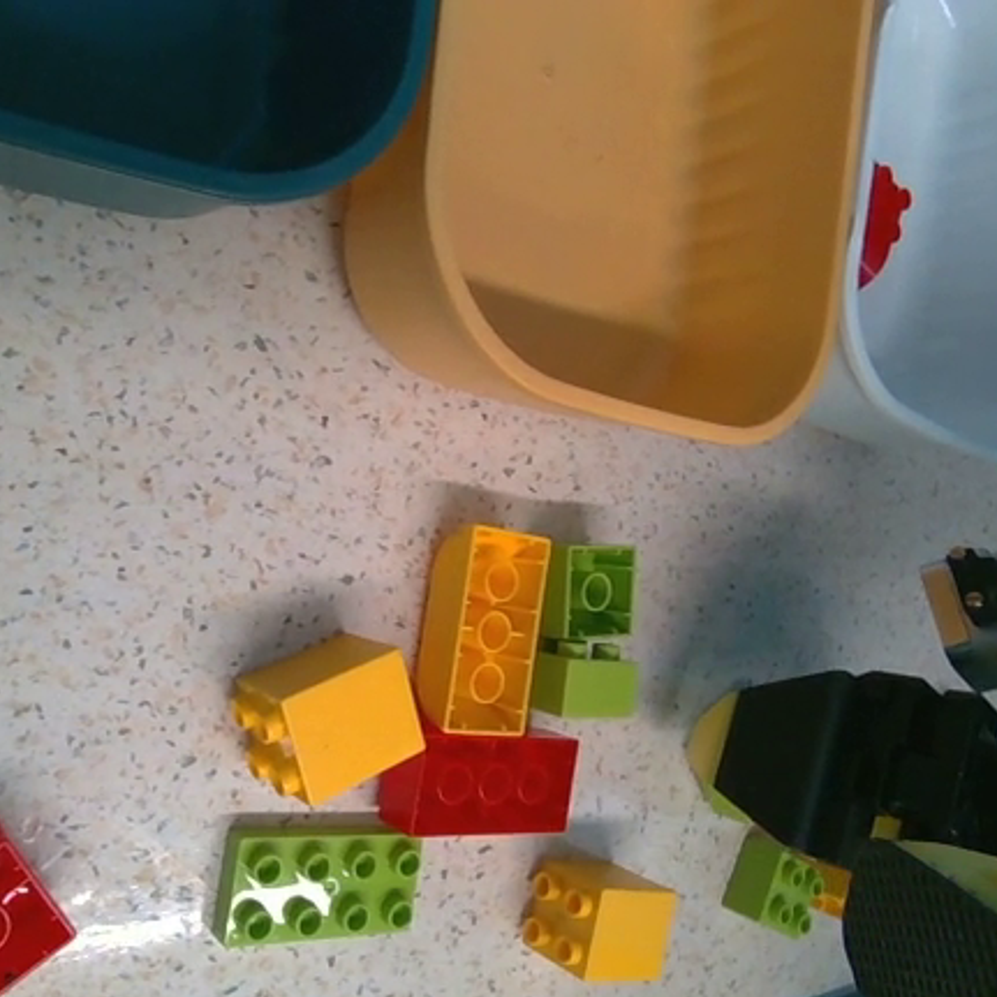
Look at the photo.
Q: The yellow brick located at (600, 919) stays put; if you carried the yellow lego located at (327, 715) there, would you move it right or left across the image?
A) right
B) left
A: A)
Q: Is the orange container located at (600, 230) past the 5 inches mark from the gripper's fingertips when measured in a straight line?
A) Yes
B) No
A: A)
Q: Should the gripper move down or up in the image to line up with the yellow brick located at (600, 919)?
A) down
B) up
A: A)
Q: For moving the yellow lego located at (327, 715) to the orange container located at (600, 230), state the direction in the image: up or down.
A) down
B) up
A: B)
